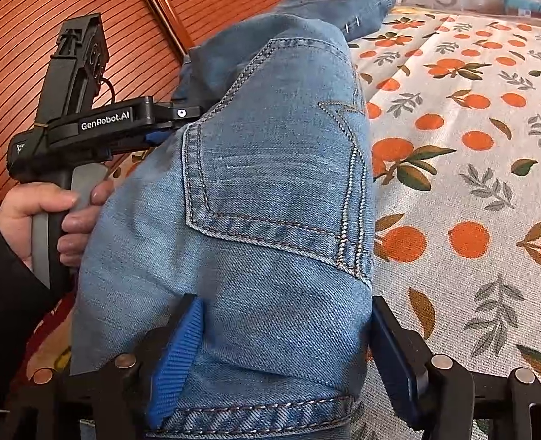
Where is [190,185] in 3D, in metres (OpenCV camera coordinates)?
(-0.035, -0.015, 0.134)

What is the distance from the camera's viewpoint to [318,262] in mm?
107

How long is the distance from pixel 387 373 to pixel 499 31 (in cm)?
44.3

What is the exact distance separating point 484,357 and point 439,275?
1.95 inches

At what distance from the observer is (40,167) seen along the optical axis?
0.589ft

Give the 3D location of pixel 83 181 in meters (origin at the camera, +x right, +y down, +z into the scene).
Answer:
(-0.140, -0.029, 0.204)

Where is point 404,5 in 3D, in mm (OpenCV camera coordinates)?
(863, -1430, 1565)

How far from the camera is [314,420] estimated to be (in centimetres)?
8.6

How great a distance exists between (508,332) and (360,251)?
0.086 meters

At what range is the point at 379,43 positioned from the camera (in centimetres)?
34.1

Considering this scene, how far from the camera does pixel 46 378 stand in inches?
2.51

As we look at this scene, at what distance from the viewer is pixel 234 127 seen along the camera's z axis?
14.7 centimetres

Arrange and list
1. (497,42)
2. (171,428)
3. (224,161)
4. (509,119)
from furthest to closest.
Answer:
1. (497,42)
2. (509,119)
3. (224,161)
4. (171,428)

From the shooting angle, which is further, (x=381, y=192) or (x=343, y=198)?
(x=381, y=192)

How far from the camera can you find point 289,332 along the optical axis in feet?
0.321

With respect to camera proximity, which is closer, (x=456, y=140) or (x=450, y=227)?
(x=450, y=227)

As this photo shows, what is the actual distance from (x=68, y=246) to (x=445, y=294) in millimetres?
244

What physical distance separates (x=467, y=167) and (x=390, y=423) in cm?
16.1

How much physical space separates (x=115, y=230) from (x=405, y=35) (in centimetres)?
40.7

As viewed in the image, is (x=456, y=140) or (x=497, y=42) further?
(x=497, y=42)

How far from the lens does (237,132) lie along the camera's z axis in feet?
0.474

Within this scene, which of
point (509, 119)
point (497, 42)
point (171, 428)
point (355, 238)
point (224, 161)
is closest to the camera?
point (171, 428)

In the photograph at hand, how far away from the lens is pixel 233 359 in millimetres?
99
